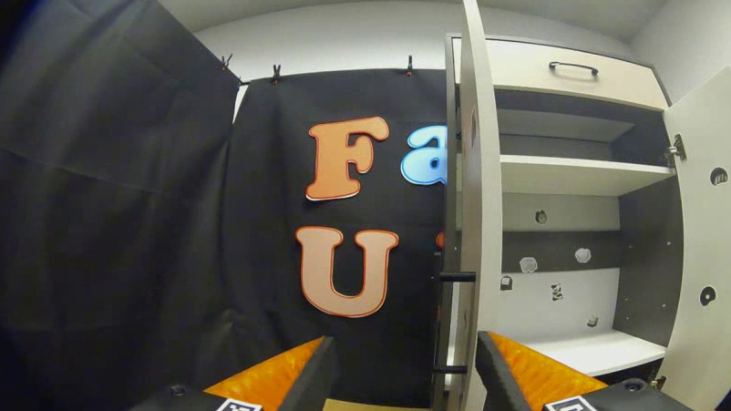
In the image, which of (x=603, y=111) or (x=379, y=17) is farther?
(x=379, y=17)

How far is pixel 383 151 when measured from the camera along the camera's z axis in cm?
44.3

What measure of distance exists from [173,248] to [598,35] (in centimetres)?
170.2

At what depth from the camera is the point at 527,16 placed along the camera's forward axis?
838mm

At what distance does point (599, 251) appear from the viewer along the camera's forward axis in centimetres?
28.8

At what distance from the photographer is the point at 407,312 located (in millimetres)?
385

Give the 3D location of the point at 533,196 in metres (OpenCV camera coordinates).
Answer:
(0.203, -0.013, 0.312)

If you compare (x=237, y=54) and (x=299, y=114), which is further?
(x=237, y=54)

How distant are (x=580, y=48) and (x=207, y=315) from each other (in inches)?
25.47

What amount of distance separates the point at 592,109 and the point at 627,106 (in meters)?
0.042

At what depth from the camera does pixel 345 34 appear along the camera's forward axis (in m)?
0.915

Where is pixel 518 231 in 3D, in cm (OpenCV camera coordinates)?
(18.2, 3.7, 31.4)

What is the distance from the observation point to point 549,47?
21.8 cm

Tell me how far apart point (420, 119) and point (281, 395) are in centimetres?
45.4

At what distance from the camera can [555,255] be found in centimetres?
30.2

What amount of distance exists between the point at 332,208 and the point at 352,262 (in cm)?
9.7

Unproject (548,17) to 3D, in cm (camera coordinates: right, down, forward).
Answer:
(75.7, -94.6, 82.5)

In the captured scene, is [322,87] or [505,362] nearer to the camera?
[505,362]

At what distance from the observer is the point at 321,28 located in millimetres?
947

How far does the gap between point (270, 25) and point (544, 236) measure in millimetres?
1353

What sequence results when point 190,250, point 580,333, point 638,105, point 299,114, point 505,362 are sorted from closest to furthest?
point 505,362 < point 638,105 < point 580,333 < point 190,250 < point 299,114

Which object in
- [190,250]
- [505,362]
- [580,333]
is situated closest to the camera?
[505,362]

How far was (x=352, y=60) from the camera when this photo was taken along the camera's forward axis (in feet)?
2.850
